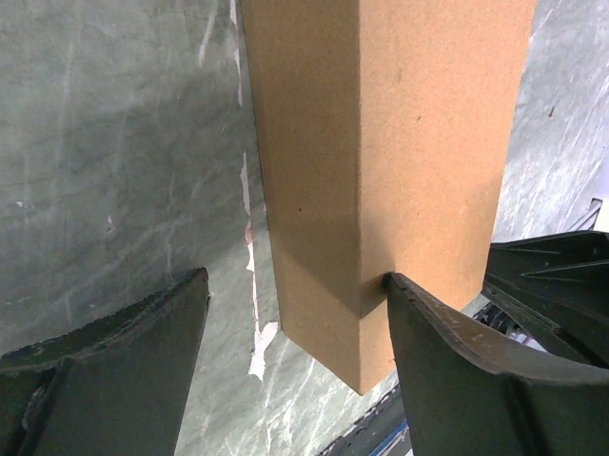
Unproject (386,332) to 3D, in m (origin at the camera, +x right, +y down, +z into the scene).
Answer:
(0.032, 0.041, 0.161)

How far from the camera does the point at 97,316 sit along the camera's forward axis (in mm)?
131

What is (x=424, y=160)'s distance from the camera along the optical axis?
13.3 centimetres

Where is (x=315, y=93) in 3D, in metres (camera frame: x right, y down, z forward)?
(0.003, -0.038, 0.116)

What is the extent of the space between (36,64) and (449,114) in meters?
0.116

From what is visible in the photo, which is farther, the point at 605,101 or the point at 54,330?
the point at 605,101

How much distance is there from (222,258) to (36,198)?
6.6cm

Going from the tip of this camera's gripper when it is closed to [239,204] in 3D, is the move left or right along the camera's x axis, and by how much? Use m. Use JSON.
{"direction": "left", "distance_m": 0.021}

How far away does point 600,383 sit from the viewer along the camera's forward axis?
0.136 ft

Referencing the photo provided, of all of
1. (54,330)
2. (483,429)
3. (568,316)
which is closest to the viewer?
(483,429)

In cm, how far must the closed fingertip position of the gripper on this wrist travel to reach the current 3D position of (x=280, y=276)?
2.9

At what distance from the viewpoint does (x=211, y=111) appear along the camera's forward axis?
0.133 meters

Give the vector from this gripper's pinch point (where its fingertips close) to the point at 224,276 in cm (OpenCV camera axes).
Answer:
(-2.8, 0.1, 1.2)

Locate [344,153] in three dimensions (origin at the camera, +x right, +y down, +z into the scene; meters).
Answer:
(0.012, -0.021, 0.117)

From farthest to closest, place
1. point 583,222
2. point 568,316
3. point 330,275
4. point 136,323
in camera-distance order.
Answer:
point 583,222
point 568,316
point 330,275
point 136,323

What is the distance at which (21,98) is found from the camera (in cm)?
9.8

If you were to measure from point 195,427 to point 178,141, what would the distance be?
12.8 cm

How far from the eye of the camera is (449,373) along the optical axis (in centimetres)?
8.0

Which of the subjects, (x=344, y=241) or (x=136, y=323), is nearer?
(x=136, y=323)

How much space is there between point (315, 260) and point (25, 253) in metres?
0.089

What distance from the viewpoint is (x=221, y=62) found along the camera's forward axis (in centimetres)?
12.9

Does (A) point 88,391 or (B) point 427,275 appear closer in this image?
(A) point 88,391

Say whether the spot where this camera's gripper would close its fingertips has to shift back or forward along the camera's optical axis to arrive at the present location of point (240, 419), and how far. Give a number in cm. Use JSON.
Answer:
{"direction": "forward", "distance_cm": 5.3}

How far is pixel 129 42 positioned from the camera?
110 mm

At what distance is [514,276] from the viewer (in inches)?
8.43

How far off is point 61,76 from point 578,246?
243 millimetres
